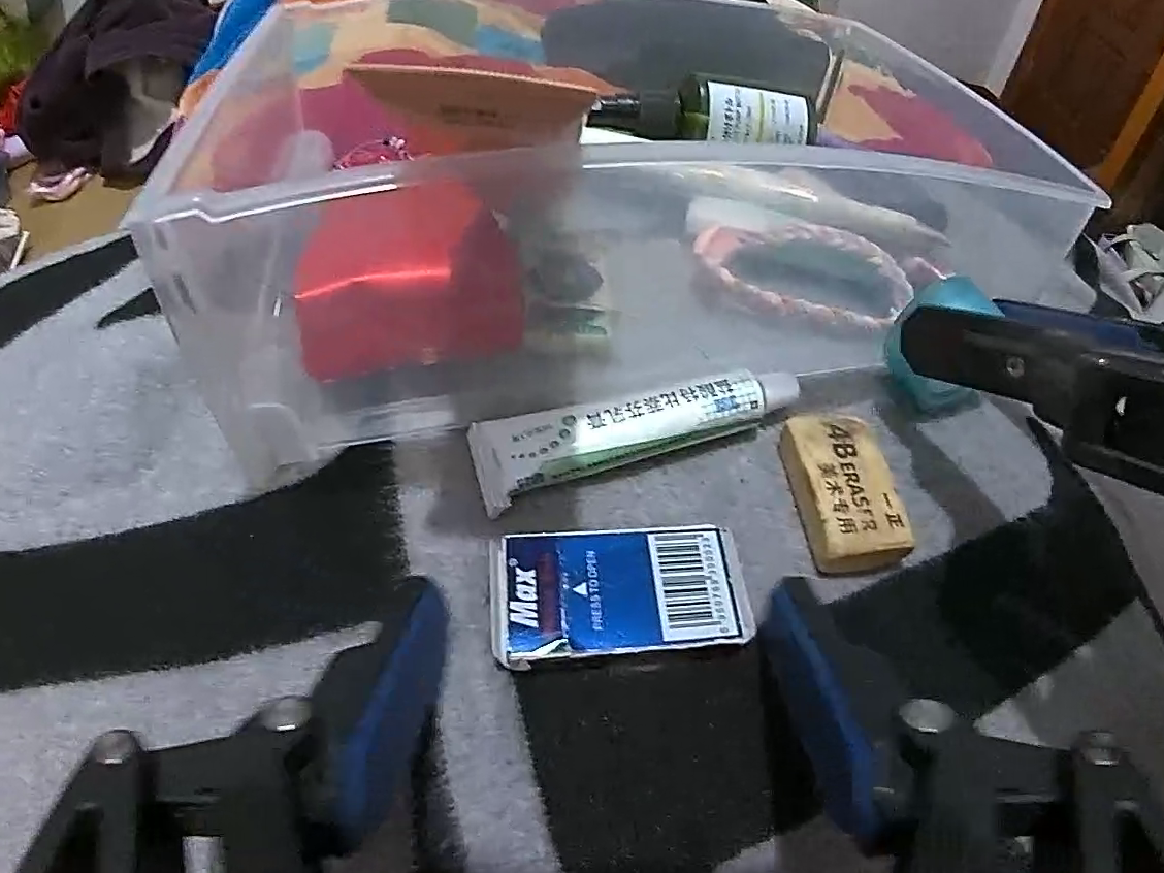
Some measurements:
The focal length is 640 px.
### To end up at the tan eraser, should the blue Max box at (619, 600) be nudged left or right?
right

### In camera-relative terms, what left/right, up/down and forward/back movement carries the tan eraser at (846, 498) to the position of the white tube at (625, 434)?
left 5.1 centimeters, up 1.5 centimeters, forward 0.6 centimeters

### The white tube stays where it is. Does the blue Max box at (619, 600) need to move up or down in the image to get there?
up

